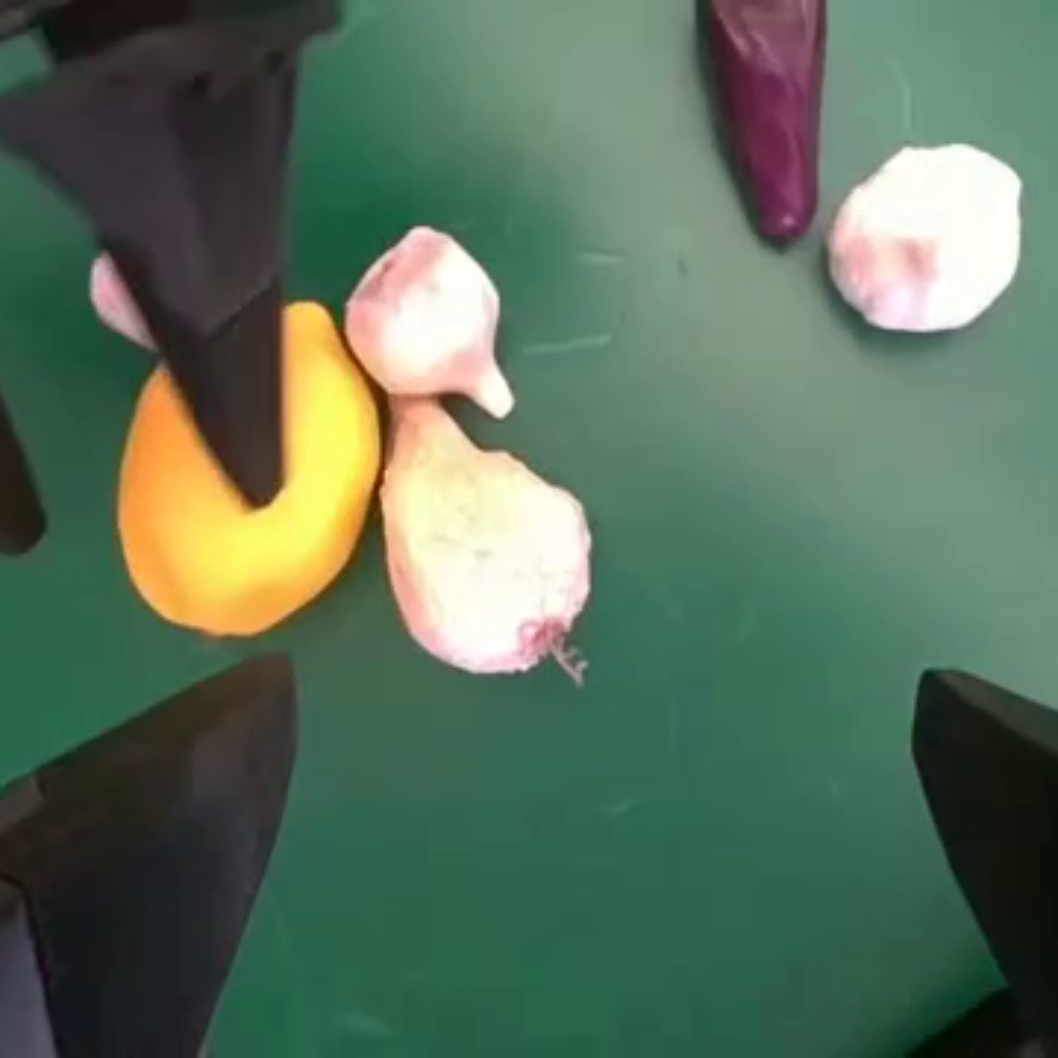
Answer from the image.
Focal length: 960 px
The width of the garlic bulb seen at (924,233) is 3.4 cm.
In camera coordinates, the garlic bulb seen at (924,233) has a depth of 17.7 cm.
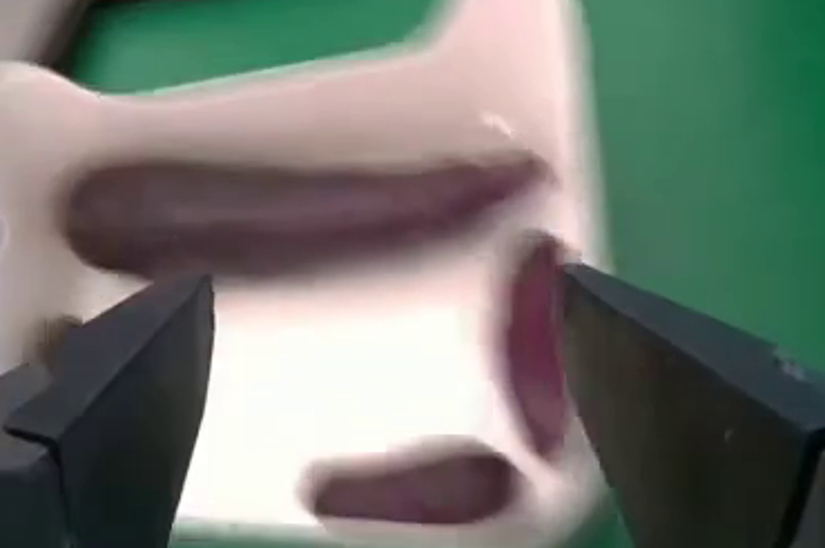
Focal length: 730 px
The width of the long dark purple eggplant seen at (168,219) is 3.1 cm.
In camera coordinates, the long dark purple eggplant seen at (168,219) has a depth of 24.0 cm.
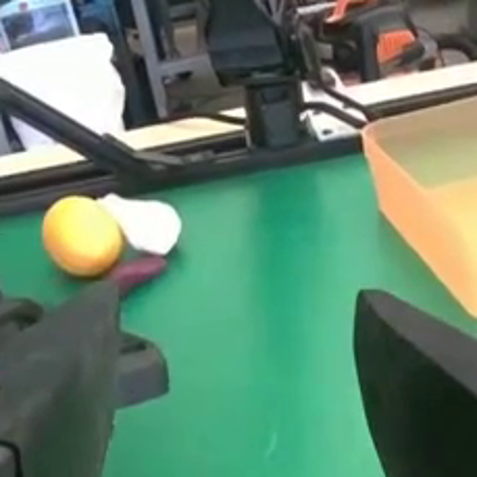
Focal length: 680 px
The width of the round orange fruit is 7.0 cm.
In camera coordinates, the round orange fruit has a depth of 52.8 cm.
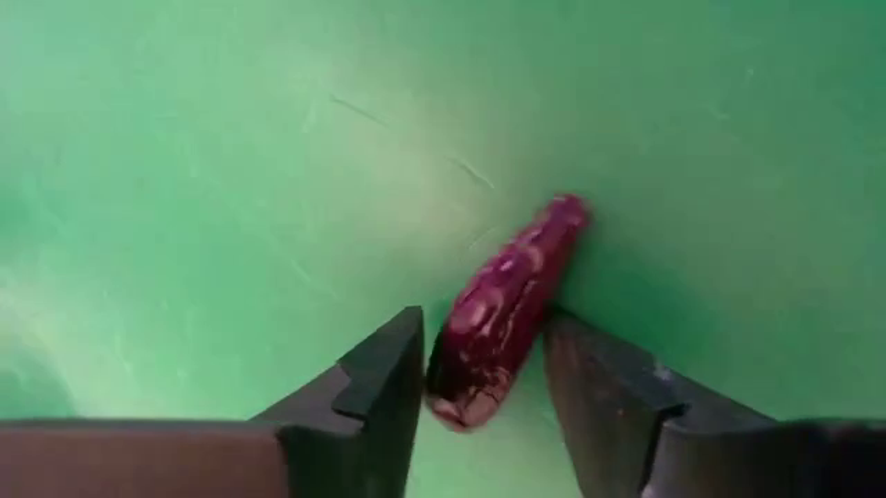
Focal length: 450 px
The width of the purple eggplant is 1.7 cm.
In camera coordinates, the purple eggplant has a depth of 8.9 cm.
